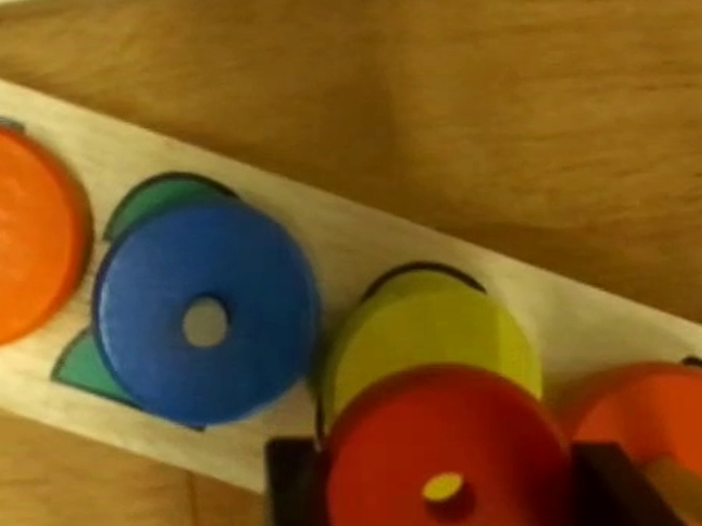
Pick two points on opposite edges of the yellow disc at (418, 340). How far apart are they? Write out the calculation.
True size ≈ 3.2 cm
Endpoints: (324, 357), (519, 322)
Apparent size = √((519 − 324)² + (357 − 322)²) = 198 px
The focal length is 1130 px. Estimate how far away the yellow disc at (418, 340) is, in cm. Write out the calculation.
Distance from the camera = focal length × true size / apparent size = 1130 × 3.2 / 198 = 18.3 cm
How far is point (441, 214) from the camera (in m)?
0.21
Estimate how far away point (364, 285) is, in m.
0.20
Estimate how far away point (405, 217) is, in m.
0.21
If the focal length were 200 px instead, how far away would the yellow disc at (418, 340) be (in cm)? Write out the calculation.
Distance from the camera = focal length × true size / apparent size = 200 × 3.2 / 198 = 3.2 cm
